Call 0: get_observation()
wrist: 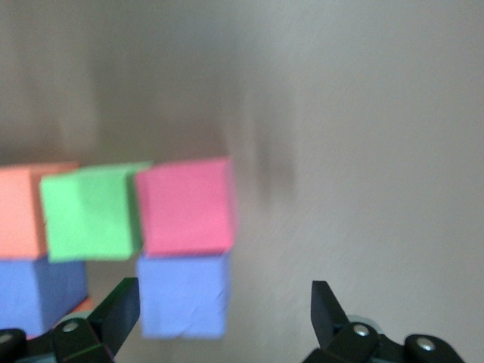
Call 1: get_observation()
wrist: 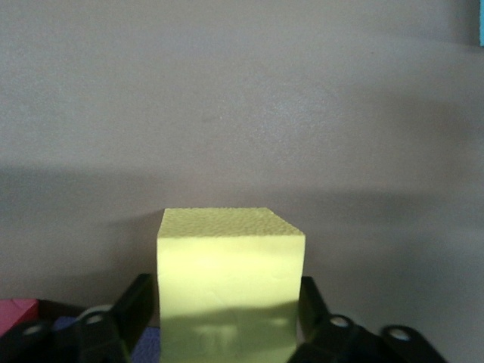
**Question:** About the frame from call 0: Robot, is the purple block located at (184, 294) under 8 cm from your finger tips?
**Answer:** yes

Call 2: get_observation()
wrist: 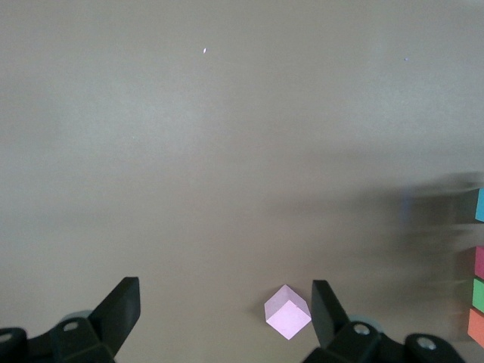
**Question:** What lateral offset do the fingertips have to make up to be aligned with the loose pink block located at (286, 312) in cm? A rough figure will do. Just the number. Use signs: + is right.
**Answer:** 9

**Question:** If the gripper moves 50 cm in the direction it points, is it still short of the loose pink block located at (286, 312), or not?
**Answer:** no

